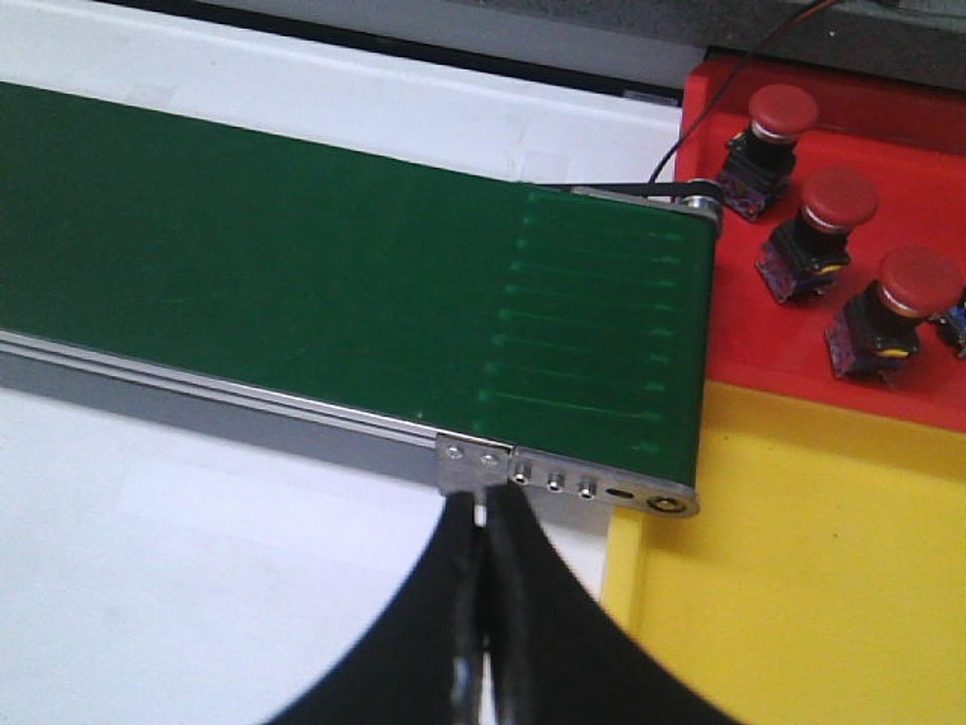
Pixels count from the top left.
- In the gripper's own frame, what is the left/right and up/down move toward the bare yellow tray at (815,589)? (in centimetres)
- right by 15.4 cm, down by 16.0 cm
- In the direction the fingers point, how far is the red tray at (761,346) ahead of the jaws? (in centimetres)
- 30.0 cm
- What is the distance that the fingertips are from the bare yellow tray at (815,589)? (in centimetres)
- 29.4 cm
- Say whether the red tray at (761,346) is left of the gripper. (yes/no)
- no
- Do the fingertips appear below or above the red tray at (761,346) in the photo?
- below
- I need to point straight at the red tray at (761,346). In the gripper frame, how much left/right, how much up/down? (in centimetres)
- right by 15.5 cm, down by 7.9 cm
